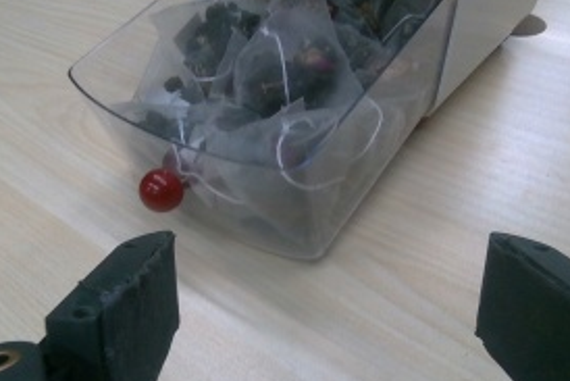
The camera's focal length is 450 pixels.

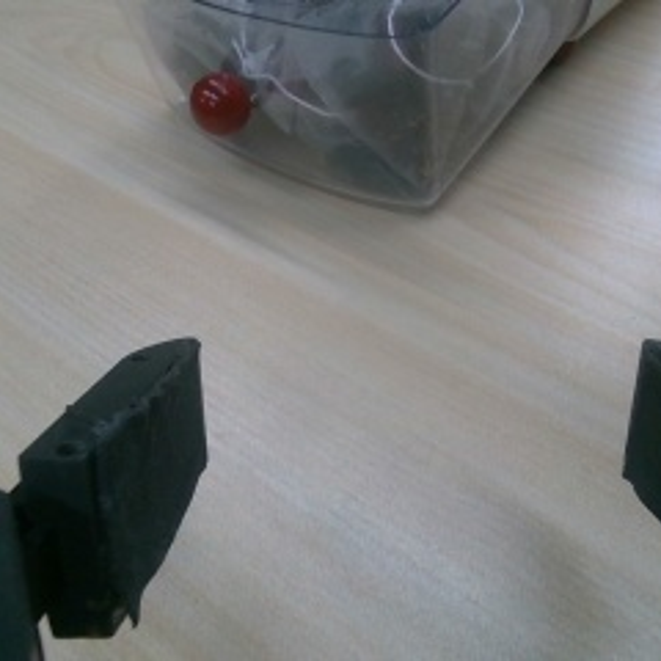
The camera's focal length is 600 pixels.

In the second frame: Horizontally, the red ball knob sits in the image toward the left.
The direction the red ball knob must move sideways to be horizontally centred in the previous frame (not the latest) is right.
